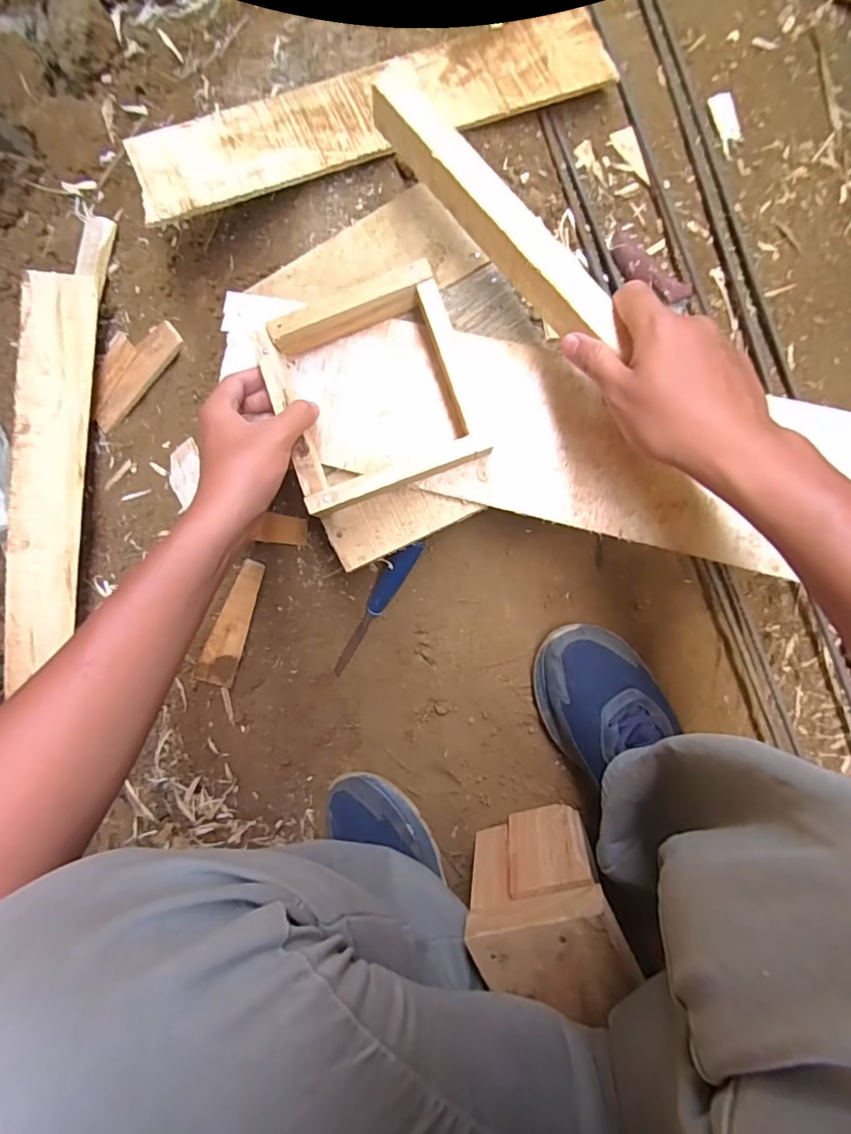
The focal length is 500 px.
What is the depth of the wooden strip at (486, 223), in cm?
35.1
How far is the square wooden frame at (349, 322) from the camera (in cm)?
39.9
